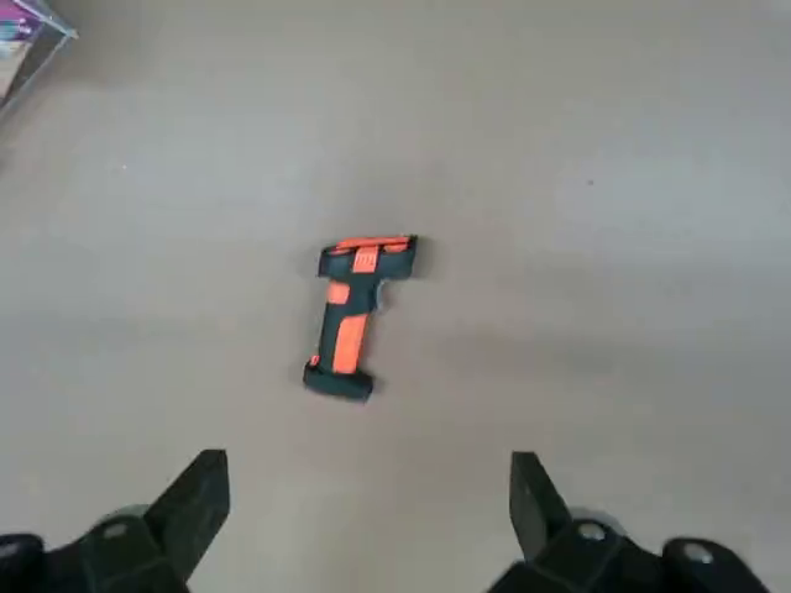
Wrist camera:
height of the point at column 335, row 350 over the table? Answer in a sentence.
It's 29 millimetres up.
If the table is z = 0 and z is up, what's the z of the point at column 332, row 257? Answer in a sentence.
Its height is 51 millimetres.
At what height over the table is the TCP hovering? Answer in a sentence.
I'd estimate 396 millimetres.
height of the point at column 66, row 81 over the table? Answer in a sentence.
It's 0 millimetres up.
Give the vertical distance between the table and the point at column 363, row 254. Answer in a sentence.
Its height is 54 millimetres.
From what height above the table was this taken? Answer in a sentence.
The camera is at 542 millimetres.
